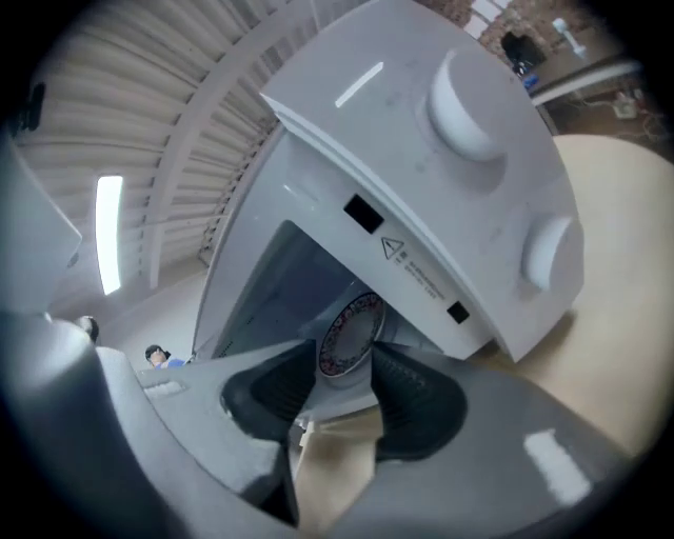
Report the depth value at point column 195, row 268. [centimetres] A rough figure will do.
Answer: I'd estimate 239 cm.
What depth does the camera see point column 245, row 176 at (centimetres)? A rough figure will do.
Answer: Approximately 240 cm.
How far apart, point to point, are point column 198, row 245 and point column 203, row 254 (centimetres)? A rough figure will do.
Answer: That's roughly 25 cm.
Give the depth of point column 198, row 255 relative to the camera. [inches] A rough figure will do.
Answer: It's roughly 101 in from the lens.
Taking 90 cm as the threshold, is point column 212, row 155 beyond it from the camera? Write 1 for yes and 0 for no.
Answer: 1
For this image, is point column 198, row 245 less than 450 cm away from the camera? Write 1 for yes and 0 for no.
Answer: 1
